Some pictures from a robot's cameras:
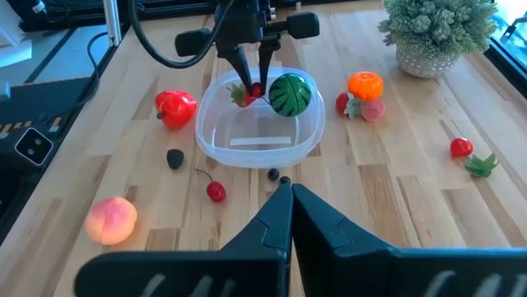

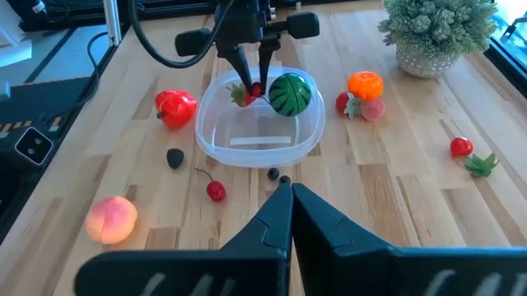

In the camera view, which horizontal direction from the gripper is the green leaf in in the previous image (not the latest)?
right
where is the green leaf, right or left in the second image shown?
right
